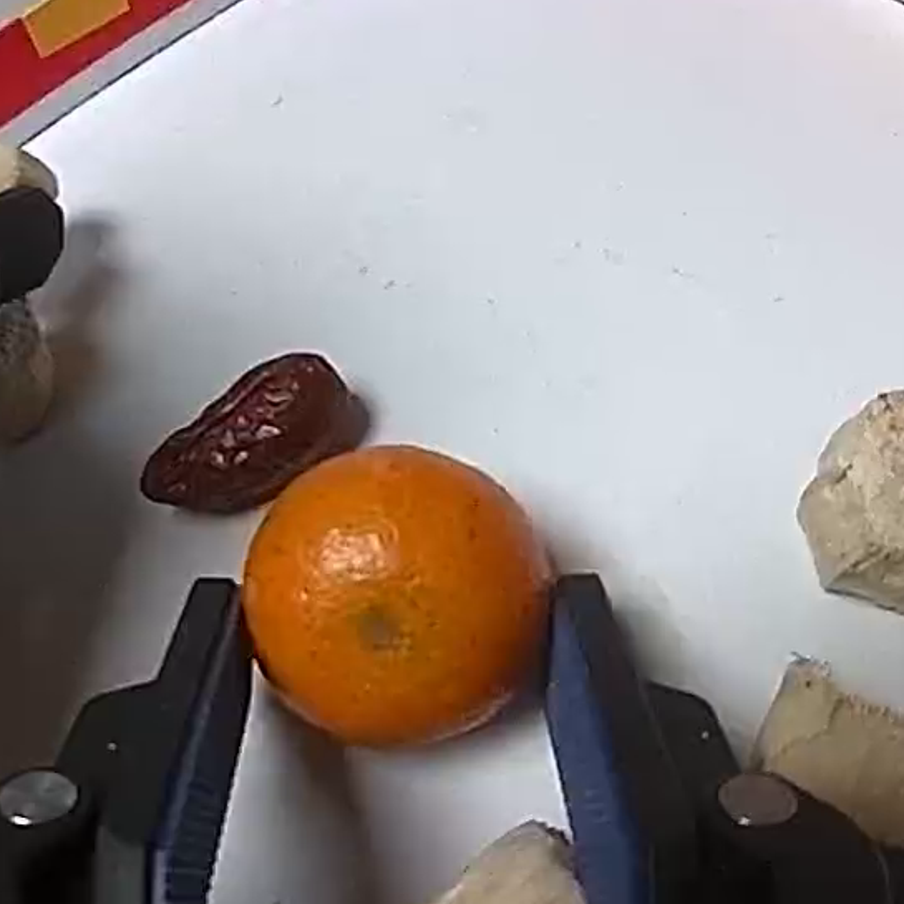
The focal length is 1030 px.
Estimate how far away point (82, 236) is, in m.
0.197
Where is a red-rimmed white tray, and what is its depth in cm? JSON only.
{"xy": [634, 131], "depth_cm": 17.6}
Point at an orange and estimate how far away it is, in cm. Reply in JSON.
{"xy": [395, 574], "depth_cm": 10.4}
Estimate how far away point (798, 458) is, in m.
0.130
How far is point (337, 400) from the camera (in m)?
0.143
